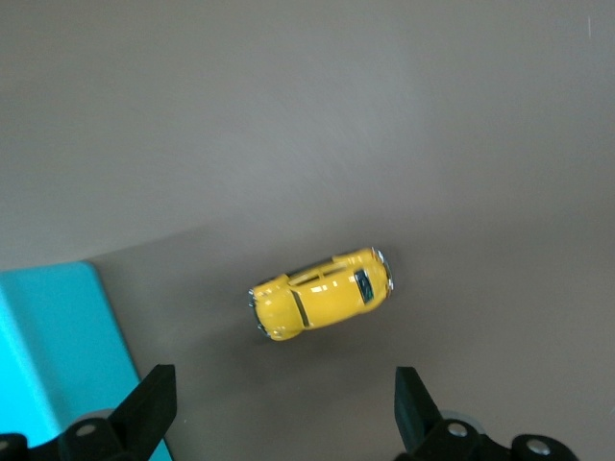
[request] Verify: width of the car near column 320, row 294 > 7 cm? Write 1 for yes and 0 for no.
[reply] 0
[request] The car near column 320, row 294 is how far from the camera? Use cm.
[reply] Depth: 26.5 cm.
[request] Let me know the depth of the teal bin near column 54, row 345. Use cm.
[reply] Looks like 23.1 cm.
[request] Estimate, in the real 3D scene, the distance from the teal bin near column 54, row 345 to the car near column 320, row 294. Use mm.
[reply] 173 mm
